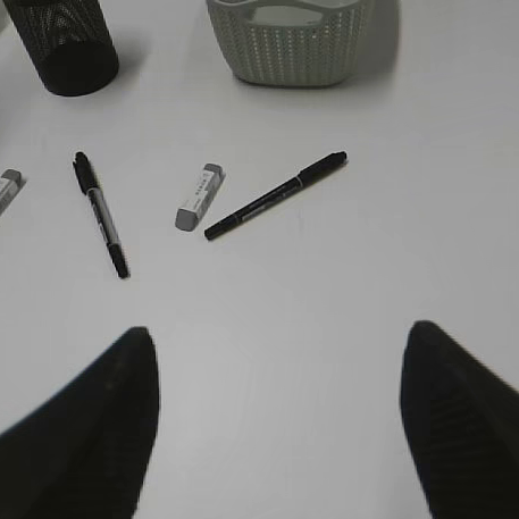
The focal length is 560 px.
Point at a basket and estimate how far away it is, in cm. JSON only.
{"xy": [276, 42], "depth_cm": 47.5}
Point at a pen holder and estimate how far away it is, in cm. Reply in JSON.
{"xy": [64, 33], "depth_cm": 49.8}
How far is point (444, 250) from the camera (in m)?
0.413
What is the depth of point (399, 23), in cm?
57.6
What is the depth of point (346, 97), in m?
0.516
